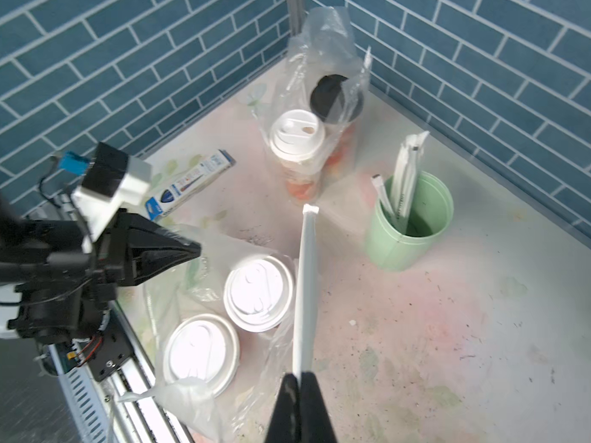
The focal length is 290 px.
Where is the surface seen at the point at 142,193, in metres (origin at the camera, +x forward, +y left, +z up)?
(0.258, 0.139, 0.024)

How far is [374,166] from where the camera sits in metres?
0.632

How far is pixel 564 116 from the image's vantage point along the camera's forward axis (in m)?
0.471

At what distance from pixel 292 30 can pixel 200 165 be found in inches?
18.73

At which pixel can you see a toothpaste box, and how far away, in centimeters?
[189,182], 62.9 centimeters

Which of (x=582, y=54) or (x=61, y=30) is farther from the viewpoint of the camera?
(x=61, y=30)

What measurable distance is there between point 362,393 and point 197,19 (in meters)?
0.759

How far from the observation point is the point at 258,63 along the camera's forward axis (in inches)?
32.14

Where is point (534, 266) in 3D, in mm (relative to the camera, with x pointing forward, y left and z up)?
(527, -435, -76)

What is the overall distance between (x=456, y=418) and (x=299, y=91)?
53.7cm

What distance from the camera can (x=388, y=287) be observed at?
528 mm

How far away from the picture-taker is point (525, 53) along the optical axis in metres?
0.462

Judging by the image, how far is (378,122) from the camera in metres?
0.680

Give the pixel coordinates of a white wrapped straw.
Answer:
(307,287)

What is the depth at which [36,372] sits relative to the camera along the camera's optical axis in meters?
0.504

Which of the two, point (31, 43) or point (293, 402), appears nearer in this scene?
point (293, 402)

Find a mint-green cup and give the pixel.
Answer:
(414, 223)

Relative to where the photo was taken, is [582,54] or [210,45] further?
[210,45]

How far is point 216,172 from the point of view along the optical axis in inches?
25.08

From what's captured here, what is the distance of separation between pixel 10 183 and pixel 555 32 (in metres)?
0.976
